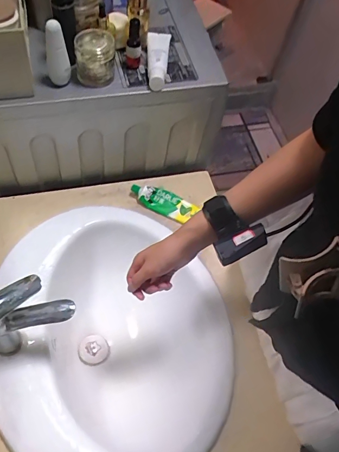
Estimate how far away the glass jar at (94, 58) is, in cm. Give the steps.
Edges: (94, 28), (94, 87)
True span ~ 11.1 cm
Apparent span = 87 - 28 = 59 px
Focal length ~ 370 px
Depth = focal length * true span / apparent span = 370 * 11.1 / 59 = 69.6 cm
